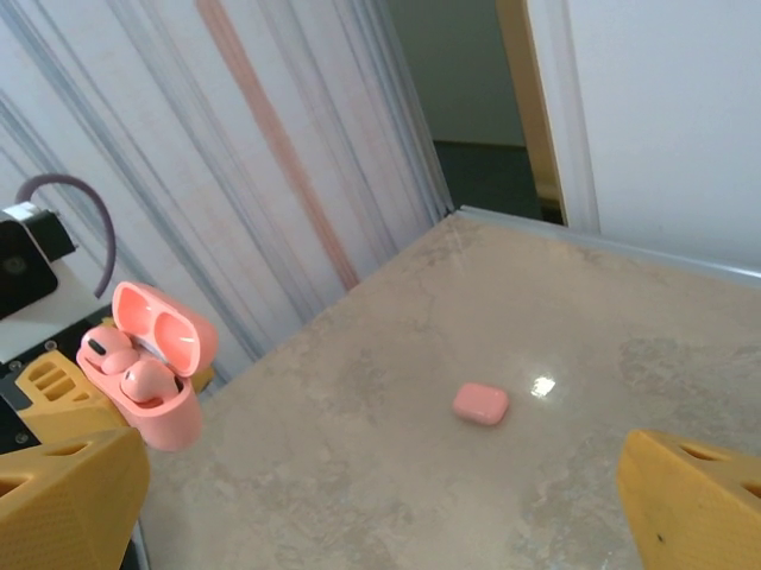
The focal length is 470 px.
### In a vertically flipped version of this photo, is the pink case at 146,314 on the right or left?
left

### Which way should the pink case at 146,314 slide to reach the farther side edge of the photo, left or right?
right

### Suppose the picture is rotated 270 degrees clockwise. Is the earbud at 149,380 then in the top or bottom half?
bottom

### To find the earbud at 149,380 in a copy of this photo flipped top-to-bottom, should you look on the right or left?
left

